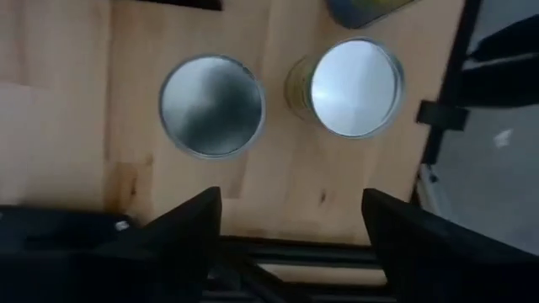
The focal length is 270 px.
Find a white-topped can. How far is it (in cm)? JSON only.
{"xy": [354, 77], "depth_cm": 18.6}
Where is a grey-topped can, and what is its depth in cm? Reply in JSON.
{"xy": [211, 104], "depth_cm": 17.4}
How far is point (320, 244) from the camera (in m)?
0.320
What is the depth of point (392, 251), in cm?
8.5
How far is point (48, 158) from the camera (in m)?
0.254
